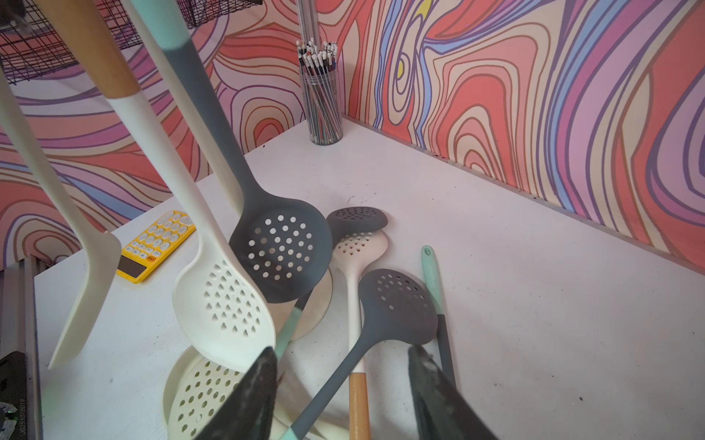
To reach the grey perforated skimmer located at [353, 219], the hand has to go right.
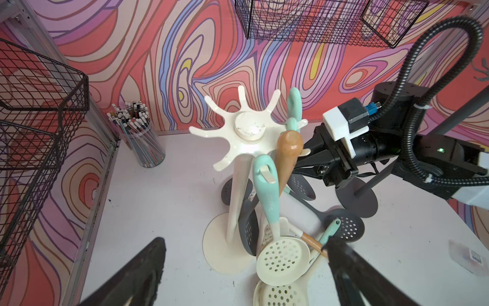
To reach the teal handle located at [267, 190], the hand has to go right.
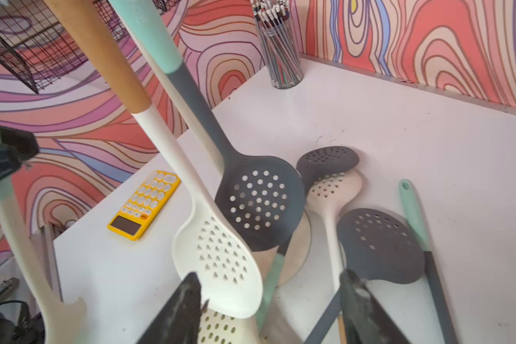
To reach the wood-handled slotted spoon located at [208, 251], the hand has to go left.
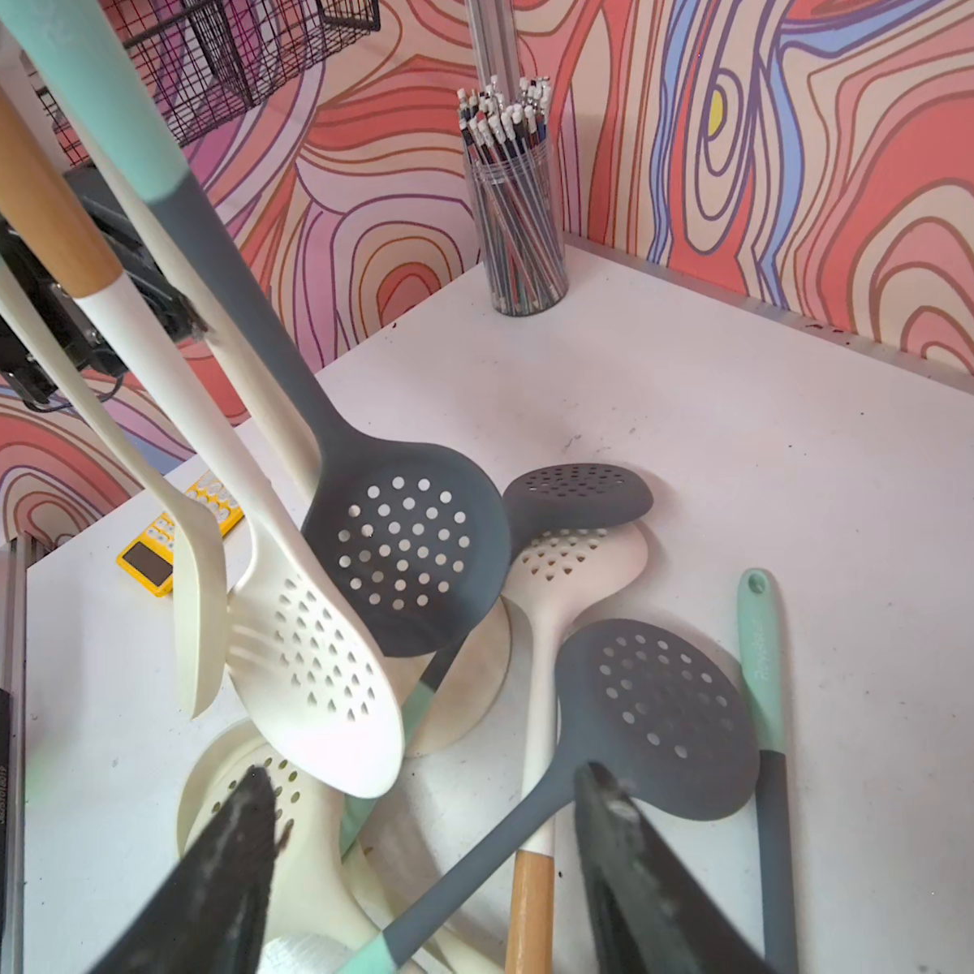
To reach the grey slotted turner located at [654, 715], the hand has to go right.
